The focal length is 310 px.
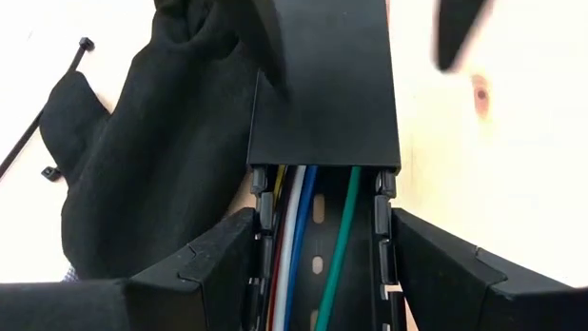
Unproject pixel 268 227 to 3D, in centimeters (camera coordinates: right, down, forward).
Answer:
(-0.8, 2.0, 10.0)

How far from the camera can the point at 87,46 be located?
199 millimetres

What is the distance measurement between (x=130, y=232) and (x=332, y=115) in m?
0.11

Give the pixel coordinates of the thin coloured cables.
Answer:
(300,235)

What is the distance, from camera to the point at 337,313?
0.359ft

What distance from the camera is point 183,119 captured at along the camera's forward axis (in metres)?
0.16

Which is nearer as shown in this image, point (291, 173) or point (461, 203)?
point (291, 173)

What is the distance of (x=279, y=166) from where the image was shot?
0.11m

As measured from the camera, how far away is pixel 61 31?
0.687 ft

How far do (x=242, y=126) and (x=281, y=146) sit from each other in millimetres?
53

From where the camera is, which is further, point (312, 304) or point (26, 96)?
point (26, 96)

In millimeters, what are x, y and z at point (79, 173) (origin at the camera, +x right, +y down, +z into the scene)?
(-110, 4, 158)

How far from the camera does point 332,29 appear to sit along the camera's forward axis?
123mm

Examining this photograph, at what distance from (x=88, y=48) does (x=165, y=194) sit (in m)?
0.13

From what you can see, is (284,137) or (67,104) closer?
(284,137)

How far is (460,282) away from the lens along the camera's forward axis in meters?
0.07

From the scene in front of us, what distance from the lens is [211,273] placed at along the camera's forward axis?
0.06 meters
